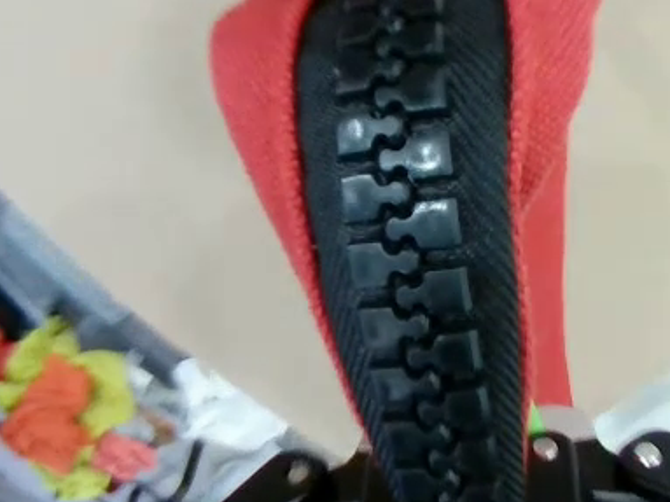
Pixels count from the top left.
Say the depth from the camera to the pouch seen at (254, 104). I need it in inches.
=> It's 3.5 inches away.
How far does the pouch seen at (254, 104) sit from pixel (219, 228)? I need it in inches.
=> That's roughly 11.7 inches.
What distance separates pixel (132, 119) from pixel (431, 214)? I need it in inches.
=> I get 12.4 inches.
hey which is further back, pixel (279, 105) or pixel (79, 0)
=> I'd go with pixel (79, 0).
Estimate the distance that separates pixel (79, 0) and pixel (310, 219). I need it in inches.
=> ~12.0 inches
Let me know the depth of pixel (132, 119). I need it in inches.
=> Its depth is about 13.7 inches.
